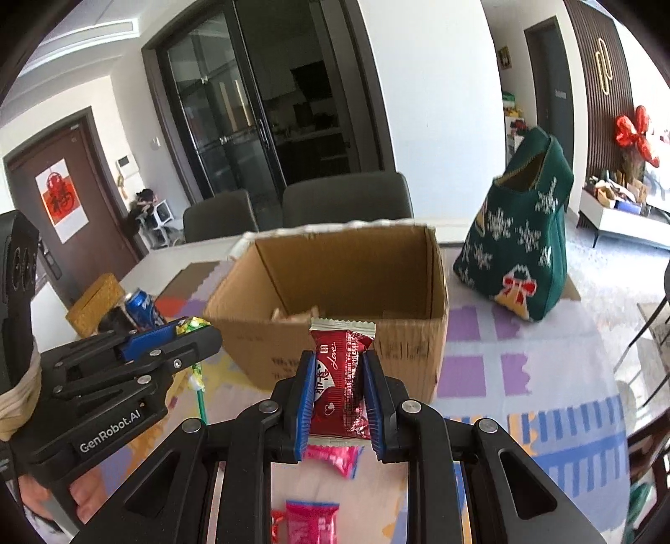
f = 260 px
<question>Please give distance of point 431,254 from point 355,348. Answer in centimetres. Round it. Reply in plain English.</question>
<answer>That's roughly 19cm.</answer>
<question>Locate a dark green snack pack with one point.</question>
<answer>I don't see any dark green snack pack in this image.</answer>
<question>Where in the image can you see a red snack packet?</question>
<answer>341,377</answer>
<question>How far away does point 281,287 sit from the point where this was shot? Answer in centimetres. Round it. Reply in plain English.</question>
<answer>I'd estimate 38cm.</answer>
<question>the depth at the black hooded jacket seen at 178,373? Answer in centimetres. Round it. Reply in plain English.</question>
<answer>This photo doesn't show any black hooded jacket.</answer>
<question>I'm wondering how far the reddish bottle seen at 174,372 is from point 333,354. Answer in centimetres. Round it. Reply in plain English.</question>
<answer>I don't see any reddish bottle in this image.</answer>
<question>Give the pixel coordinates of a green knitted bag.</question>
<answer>519,247</answer>
